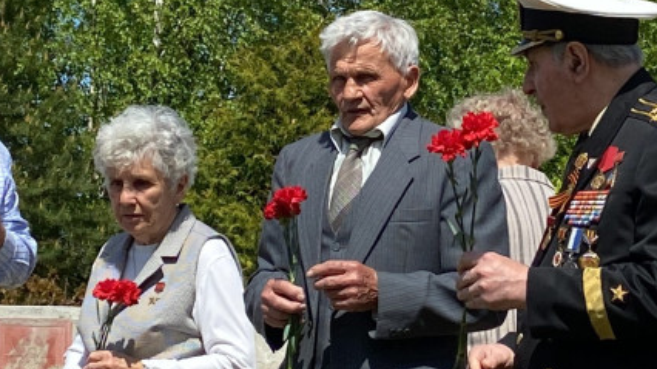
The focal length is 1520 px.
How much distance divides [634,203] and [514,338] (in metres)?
0.96

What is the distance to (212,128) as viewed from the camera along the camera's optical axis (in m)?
20.9

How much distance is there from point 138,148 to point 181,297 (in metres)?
0.44

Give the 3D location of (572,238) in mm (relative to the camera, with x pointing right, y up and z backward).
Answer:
(527, -117, -3274)

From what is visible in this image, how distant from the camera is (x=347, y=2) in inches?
1168

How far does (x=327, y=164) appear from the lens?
423 centimetres

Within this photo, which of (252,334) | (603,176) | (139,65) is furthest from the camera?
(139,65)

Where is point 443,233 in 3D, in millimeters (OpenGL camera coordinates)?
(306, -131, -4055)

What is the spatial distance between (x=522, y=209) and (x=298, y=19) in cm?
2054

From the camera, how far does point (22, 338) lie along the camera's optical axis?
6.95m

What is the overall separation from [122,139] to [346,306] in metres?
0.97

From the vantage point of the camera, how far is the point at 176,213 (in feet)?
14.8

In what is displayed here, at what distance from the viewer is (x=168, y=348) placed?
14.1 ft

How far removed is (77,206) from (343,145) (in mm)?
18541

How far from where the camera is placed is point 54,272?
19.0 m

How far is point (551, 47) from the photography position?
11.4 ft

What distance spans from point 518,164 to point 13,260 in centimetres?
165

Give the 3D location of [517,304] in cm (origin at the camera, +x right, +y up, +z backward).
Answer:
(39, -25, -314)

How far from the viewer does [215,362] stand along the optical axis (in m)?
4.17

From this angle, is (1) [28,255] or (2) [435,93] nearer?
(1) [28,255]

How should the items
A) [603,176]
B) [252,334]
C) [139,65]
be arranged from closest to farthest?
1. [603,176]
2. [252,334]
3. [139,65]

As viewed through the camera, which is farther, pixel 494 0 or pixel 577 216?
pixel 494 0

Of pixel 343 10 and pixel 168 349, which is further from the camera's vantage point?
pixel 343 10
